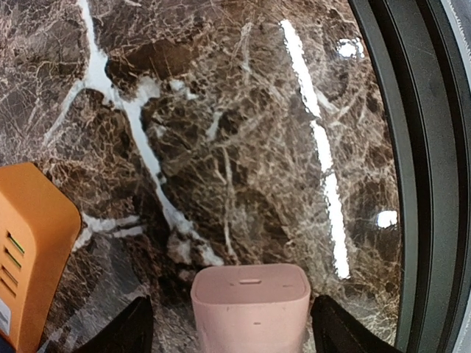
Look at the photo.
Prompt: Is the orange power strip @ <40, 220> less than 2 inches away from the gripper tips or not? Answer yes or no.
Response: No.

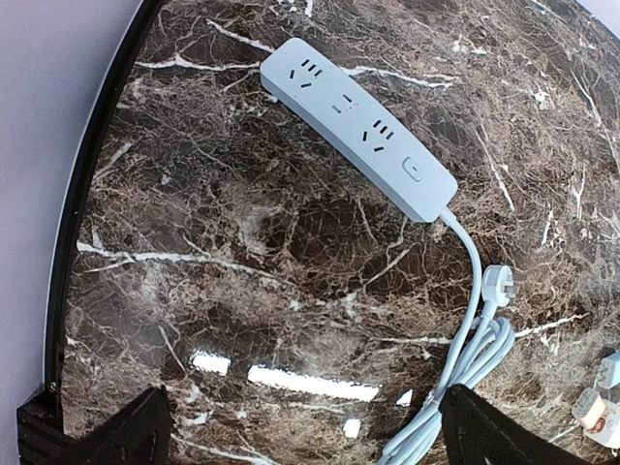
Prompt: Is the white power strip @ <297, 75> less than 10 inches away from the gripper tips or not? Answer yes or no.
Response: Yes.

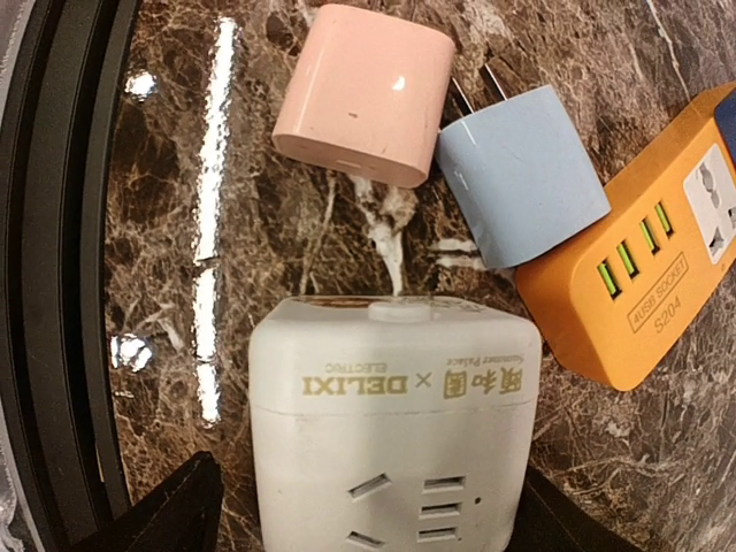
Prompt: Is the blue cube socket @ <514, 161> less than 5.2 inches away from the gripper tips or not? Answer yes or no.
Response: Yes.

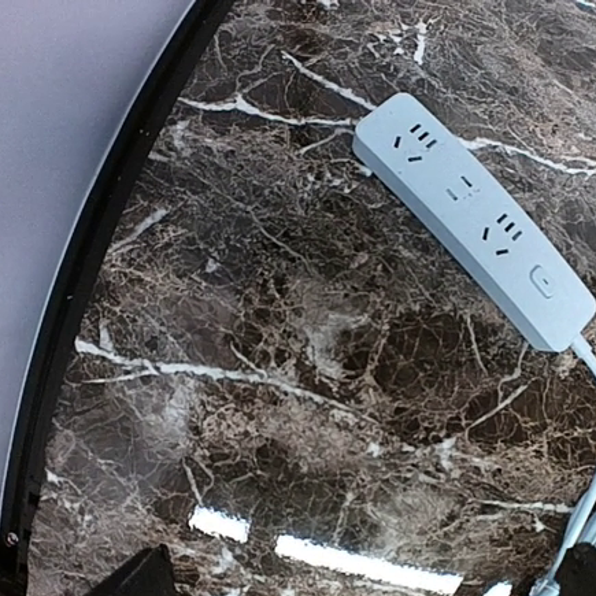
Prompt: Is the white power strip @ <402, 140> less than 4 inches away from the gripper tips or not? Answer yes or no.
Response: No.

